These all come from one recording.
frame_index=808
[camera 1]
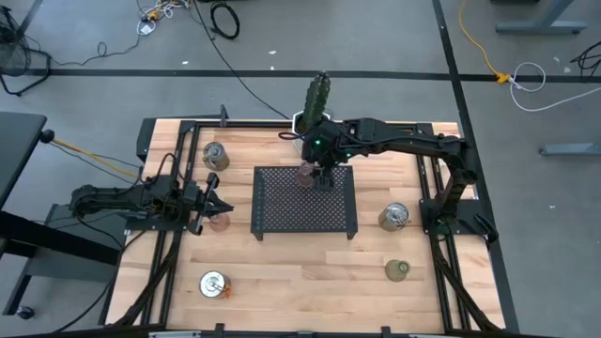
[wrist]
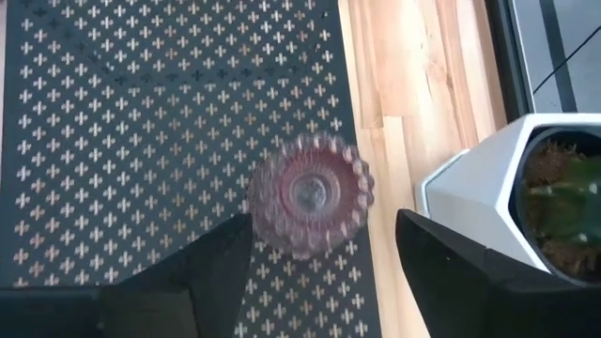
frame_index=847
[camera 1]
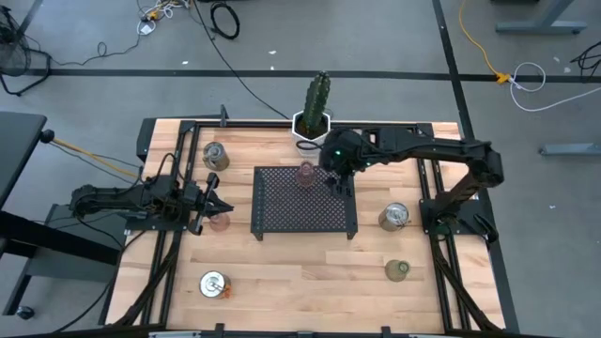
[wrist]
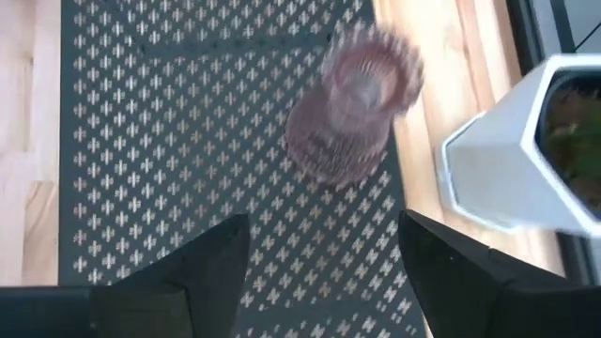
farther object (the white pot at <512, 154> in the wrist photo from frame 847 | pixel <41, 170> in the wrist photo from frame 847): pixel <41, 170> in the wrist photo from frame 847
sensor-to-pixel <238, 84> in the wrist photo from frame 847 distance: 20.6 cm
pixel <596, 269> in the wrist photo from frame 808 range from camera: 22.2 cm
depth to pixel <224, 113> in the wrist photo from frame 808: 19.8 cm
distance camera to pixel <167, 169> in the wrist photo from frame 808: 18.9 cm
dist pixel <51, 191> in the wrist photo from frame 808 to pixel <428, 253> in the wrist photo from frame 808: 20.7 cm
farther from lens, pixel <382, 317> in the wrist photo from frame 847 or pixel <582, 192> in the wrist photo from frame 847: pixel <582, 192> in the wrist photo from frame 847
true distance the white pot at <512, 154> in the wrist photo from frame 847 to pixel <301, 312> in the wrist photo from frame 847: 18.9 cm
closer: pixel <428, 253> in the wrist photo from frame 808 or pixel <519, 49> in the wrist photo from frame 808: pixel <428, 253> in the wrist photo from frame 808
